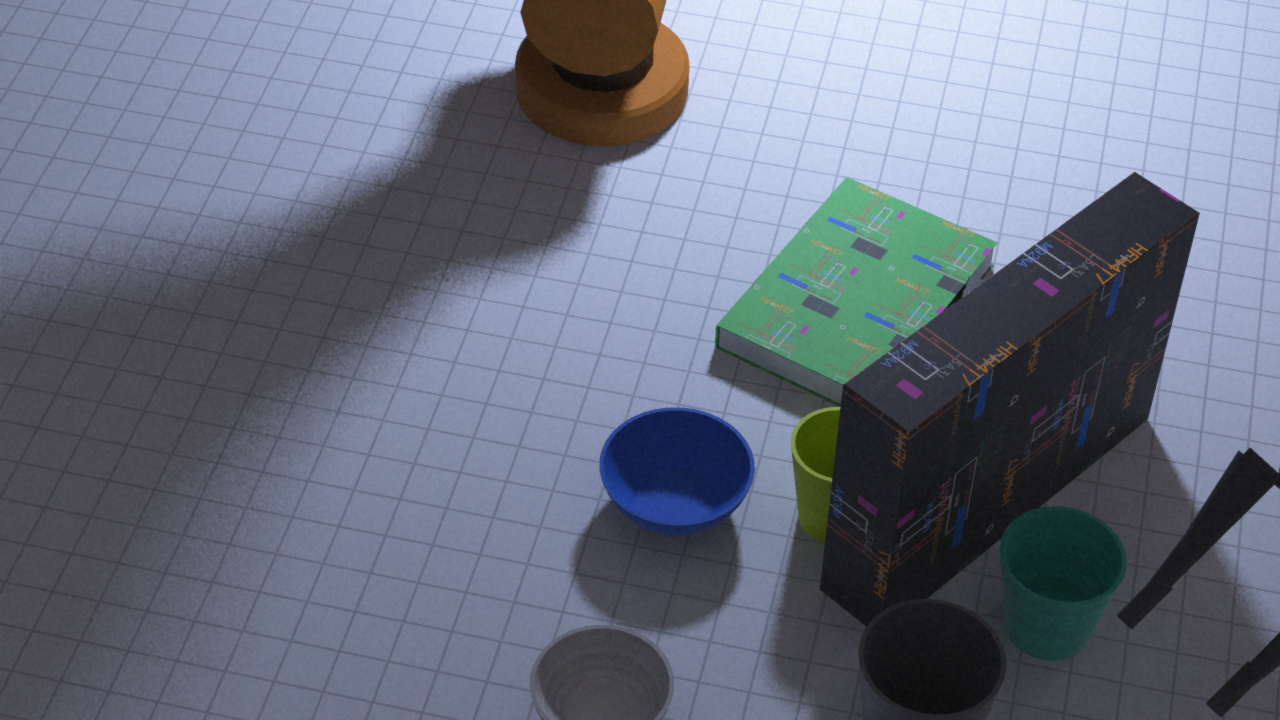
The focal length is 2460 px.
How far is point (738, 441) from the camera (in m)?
1.711
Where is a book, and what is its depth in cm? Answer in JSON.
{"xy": [851, 289], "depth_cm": 183.2}
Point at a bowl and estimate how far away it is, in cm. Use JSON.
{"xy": [676, 470], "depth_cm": 173.4}
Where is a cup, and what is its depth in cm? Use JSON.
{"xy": [1059, 572], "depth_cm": 165.4}
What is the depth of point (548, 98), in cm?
195.8
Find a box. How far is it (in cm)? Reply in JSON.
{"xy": [1003, 398], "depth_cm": 156.6}
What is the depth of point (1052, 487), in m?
1.717
